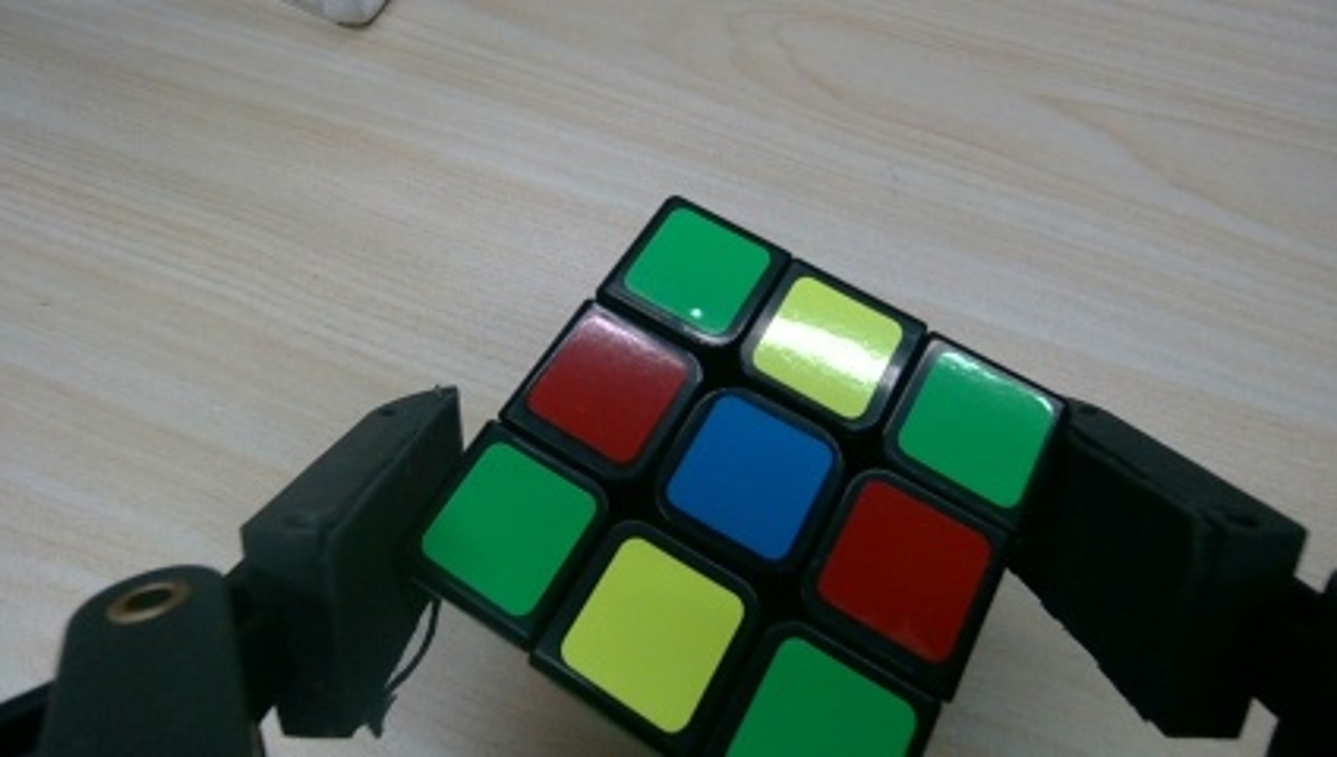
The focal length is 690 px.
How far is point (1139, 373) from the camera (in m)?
0.142
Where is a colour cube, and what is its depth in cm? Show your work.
Pixel: (726, 518)
Edges: (522, 387), (971, 635)
Apparent span = sqrt((971 - 522)**2 + (635 - 387)**2) = 513 px
Actual span ~ 5.2 cm
Depth = focal length * actual span / apparent span = 690 * 5.2 / 513 = 7.0 cm
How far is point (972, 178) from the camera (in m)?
0.162
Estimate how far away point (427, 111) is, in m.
0.170
